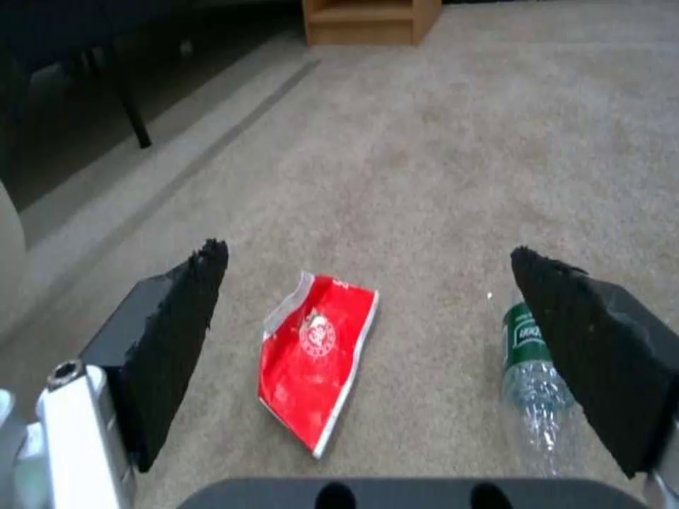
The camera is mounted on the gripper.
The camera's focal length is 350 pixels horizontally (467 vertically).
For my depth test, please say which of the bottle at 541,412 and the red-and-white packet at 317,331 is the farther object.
The red-and-white packet
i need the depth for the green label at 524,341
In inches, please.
12.0 inches
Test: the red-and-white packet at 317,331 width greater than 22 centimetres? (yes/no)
No
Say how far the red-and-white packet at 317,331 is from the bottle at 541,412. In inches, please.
8.4 inches
